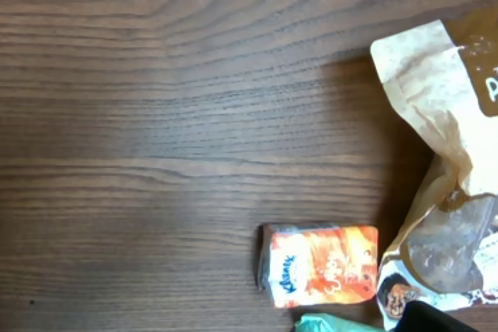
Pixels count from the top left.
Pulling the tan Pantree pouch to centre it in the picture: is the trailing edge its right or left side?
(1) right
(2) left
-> 1
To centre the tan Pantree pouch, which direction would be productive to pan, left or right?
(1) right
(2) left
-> 1
